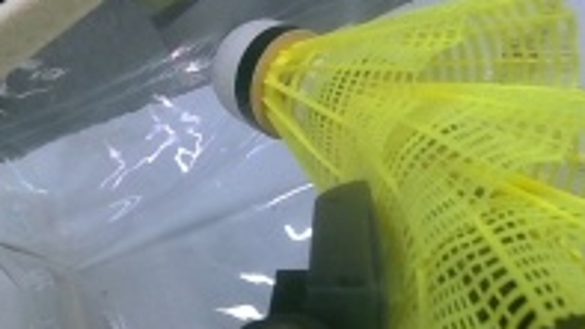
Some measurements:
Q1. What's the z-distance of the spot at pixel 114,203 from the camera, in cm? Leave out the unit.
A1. 31.4

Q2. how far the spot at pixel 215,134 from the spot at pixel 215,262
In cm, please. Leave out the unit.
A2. 7.2

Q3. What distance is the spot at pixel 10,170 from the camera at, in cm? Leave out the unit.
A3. 33.2

